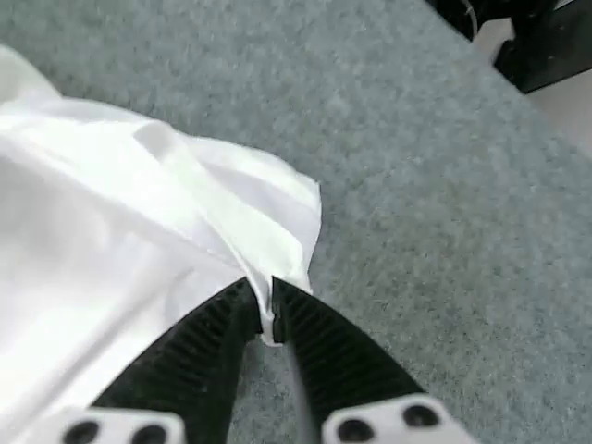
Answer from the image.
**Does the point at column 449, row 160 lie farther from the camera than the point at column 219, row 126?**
yep

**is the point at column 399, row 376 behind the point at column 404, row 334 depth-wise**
nope

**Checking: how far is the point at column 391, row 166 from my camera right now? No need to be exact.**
Depth: 28cm.

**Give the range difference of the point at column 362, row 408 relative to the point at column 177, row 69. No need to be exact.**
About -18cm.

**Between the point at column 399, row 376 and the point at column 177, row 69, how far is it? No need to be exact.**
I get 22cm.

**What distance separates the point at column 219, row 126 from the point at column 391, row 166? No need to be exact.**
Somewhere around 12cm.

